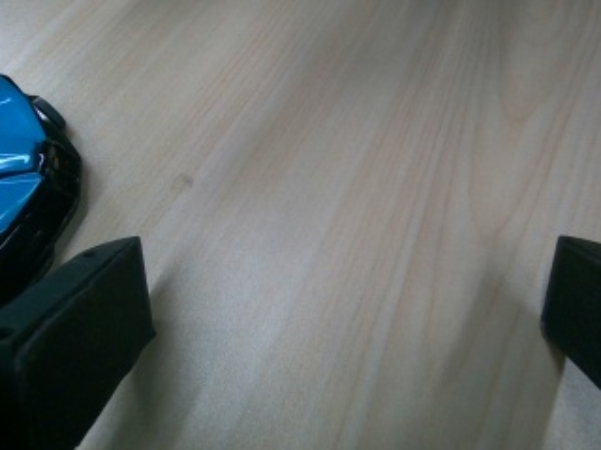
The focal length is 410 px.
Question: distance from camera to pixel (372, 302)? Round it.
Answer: 10 cm

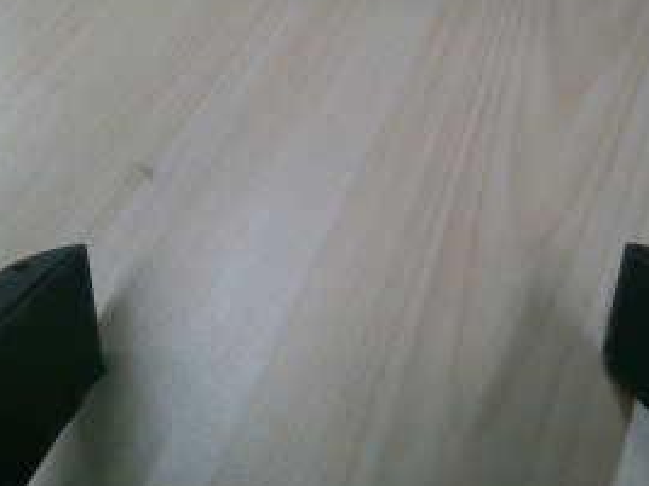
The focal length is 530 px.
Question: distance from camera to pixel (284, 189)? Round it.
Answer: 11 cm

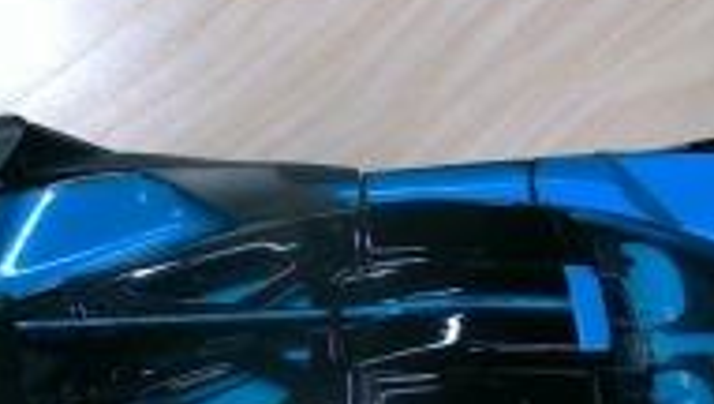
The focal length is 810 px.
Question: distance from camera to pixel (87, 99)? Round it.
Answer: 16 cm

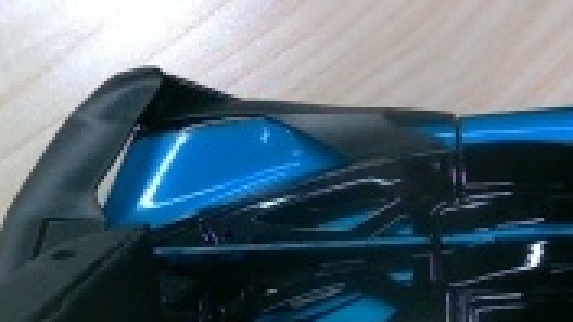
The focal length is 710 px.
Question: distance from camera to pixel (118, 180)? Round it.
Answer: 10 cm

